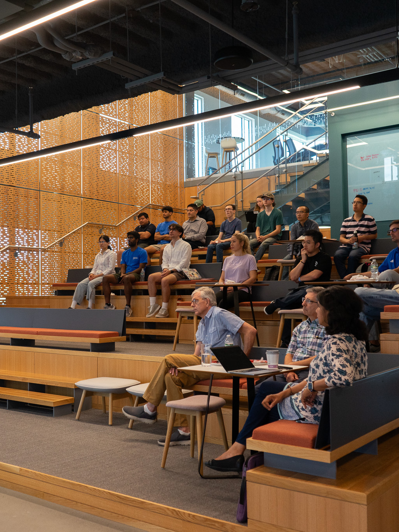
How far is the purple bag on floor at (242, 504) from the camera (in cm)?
293.4
